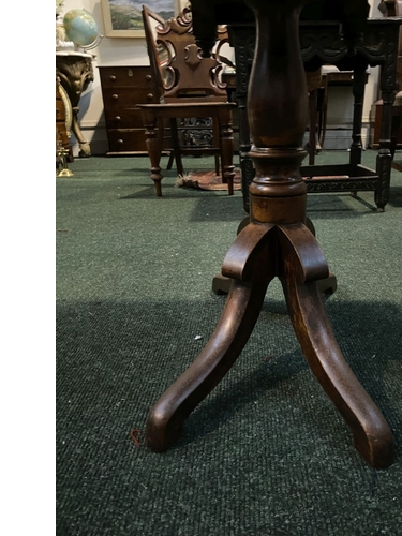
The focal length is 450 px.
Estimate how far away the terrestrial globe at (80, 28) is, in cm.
372.3
